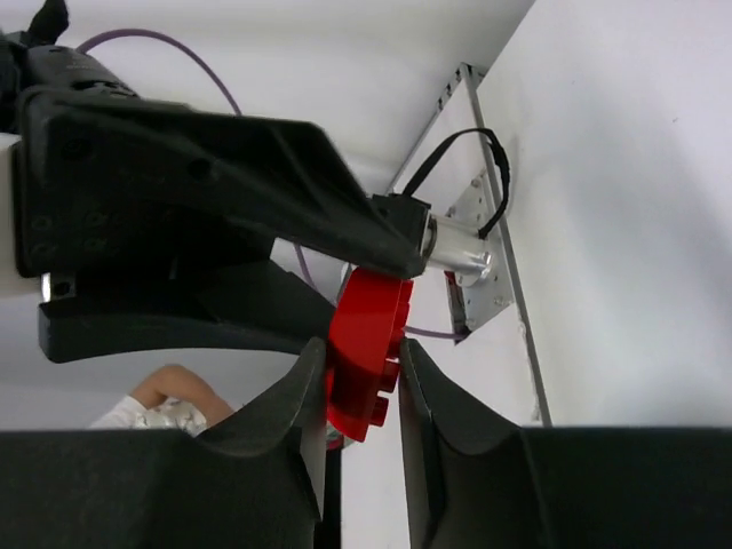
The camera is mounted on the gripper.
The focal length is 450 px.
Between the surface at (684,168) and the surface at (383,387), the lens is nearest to the surface at (383,387).
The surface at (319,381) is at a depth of 0.108 metres.
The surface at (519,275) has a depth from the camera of 0.505 metres.
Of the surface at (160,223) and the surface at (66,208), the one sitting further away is the surface at (160,223).
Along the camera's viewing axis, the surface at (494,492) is 0.047 metres out.
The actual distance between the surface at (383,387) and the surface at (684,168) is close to 0.331 metres.
